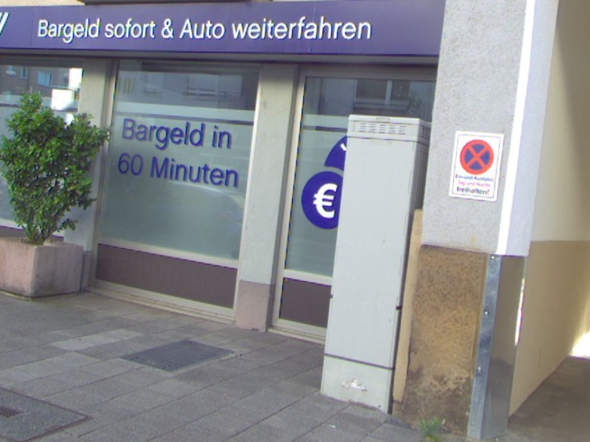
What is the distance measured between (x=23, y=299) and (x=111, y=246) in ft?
3.57

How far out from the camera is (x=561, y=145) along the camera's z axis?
594 centimetres

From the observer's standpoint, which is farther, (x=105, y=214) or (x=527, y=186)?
(x=105, y=214)

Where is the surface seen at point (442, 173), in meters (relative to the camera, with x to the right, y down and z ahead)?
(0.93, -0.29, 4.73)

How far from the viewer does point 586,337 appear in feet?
31.3

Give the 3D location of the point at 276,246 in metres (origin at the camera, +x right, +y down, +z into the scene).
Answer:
(-0.17, 0.23, 6.91)

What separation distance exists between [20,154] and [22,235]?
177 cm

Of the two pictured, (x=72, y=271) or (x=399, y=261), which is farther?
(x=72, y=271)

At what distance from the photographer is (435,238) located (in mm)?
4755

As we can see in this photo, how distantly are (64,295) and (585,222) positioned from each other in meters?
5.54

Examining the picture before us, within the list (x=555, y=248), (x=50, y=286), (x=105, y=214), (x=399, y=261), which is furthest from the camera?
(x=105, y=214)

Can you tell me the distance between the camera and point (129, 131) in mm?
7808

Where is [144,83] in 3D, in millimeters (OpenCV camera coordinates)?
(-1813, -1592, 8857)

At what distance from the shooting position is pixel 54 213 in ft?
24.0

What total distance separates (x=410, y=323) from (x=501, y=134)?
1.28m

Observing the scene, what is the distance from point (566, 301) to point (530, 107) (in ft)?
10.9

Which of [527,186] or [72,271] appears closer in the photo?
[527,186]

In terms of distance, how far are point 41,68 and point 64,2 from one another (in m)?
1.80

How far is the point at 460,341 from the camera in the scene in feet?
15.2

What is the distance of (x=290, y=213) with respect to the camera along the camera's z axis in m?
6.92

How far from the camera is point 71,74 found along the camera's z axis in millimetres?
10026

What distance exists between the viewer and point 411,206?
4858 mm

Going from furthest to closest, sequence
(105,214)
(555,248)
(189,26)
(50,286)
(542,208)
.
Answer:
(105,214)
(50,286)
(189,26)
(555,248)
(542,208)
